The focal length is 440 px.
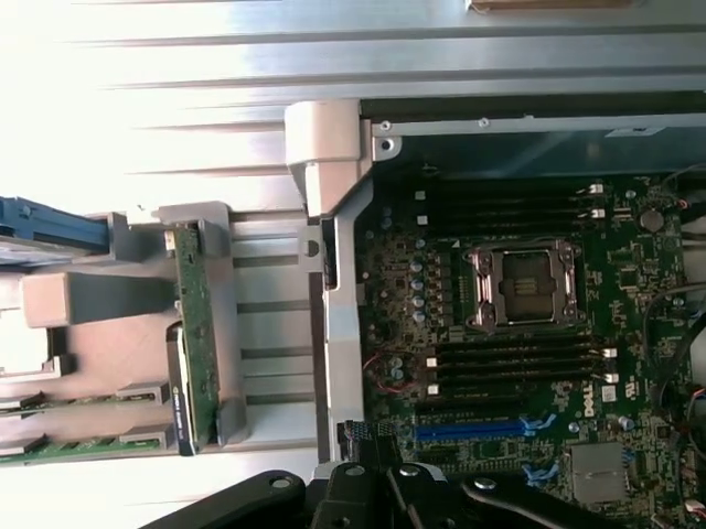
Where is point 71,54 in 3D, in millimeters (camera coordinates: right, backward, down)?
(-250, -383, -192)

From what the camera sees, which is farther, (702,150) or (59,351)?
(59,351)

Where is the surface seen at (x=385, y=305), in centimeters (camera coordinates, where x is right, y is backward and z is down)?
(2.8, -36.2, 3.0)

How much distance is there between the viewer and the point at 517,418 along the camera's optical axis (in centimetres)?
36.1

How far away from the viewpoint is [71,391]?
36.2cm

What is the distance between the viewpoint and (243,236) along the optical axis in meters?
0.381

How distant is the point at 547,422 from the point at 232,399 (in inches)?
10.21

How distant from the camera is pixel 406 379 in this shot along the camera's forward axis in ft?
1.182

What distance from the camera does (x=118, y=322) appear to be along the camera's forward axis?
1.200ft

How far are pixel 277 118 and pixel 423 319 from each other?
0.217 meters

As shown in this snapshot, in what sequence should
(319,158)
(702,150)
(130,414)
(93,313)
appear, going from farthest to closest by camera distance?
(130,414), (702,150), (93,313), (319,158)

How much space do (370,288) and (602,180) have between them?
221 millimetres

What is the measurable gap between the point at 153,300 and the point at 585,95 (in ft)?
1.090

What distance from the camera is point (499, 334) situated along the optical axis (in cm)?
36.0

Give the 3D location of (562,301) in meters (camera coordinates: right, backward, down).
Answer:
(0.175, -0.361, 0.027)

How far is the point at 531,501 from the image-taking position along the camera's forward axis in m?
0.091

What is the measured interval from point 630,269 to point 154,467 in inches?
17.40

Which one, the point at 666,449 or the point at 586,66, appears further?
the point at 586,66

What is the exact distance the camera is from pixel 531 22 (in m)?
0.397

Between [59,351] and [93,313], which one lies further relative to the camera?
[59,351]

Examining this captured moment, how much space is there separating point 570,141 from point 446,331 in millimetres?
171

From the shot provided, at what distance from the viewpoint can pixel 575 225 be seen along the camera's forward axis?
36.7 cm

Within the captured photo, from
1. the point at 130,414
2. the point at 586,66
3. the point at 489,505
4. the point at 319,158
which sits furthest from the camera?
the point at 586,66
